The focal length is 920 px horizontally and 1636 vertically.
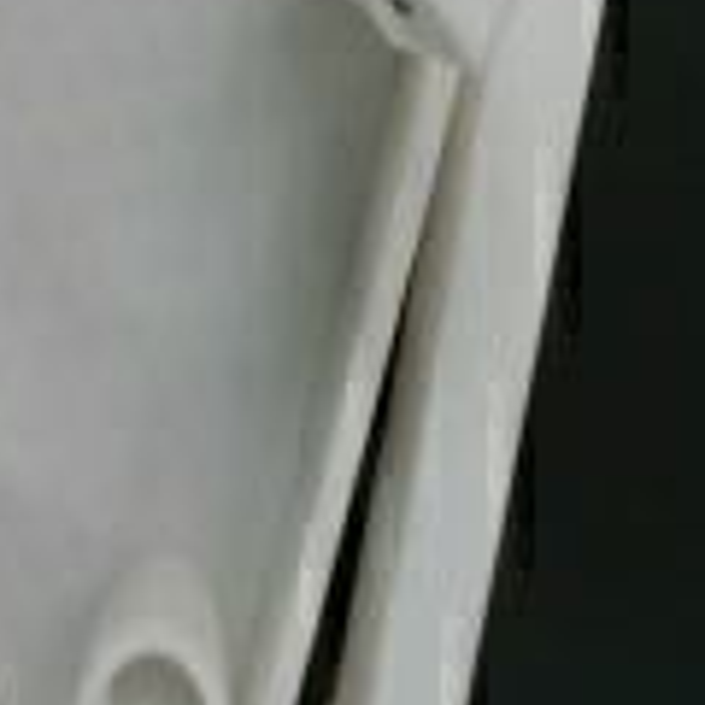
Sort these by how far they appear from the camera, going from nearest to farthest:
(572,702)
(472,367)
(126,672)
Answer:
(472,367)
(126,672)
(572,702)

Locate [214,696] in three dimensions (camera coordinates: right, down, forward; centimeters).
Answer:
(-2.9, 4.0, 19.3)

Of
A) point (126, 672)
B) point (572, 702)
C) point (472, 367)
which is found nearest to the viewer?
point (472, 367)

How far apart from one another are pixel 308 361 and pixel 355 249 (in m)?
0.018

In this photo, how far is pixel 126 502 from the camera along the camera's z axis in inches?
8.33

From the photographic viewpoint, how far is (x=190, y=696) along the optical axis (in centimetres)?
20.9

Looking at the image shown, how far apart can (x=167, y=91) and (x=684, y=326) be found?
5.01 inches

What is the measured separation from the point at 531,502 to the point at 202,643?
8.3cm

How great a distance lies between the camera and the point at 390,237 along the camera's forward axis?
18.6cm

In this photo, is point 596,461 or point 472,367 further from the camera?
point 596,461

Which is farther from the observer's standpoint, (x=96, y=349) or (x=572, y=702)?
(x=572, y=702)

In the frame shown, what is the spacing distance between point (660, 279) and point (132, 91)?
0.417 ft

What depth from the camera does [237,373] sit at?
21.2cm

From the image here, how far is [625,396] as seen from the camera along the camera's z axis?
229mm

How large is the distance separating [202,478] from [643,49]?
0.384 ft

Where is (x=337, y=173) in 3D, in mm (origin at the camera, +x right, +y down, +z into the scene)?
(-3, -23, 210)

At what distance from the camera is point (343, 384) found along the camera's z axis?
0.192 metres

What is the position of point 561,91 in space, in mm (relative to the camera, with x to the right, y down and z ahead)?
(42, -30, 188)

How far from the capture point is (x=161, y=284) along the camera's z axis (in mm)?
208

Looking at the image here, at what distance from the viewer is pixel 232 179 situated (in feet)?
0.680

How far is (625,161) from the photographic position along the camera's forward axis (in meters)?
0.222

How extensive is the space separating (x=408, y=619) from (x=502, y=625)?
44mm
